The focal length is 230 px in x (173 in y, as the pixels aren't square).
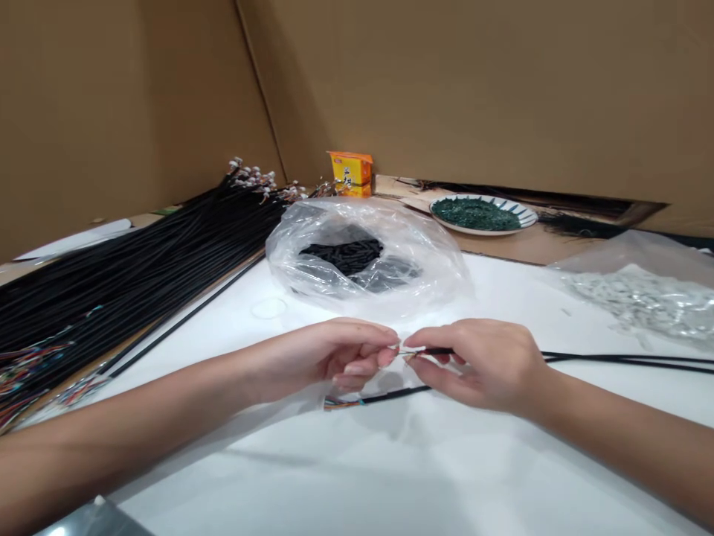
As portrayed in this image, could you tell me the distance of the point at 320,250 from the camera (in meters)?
0.347

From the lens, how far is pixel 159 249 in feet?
1.052

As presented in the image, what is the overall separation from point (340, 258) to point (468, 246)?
204mm

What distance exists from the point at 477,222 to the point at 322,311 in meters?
0.329

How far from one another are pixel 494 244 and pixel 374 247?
19.6 centimetres

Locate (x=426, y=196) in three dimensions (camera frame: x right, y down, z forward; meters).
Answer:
(0.155, -0.210, 0.516)

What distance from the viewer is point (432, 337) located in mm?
142

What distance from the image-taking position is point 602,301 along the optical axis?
0.837ft

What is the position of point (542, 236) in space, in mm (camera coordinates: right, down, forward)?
(313, -71, 378)

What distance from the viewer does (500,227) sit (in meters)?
0.385

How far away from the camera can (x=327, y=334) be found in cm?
14.9

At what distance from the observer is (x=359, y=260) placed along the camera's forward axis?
334 mm

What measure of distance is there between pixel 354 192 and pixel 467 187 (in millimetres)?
265

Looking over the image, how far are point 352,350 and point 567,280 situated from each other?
30.4cm

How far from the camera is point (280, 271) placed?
0.850 ft

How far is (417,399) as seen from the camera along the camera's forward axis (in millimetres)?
185

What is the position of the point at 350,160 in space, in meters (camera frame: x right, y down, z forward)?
(-0.010, -0.265, 0.445)
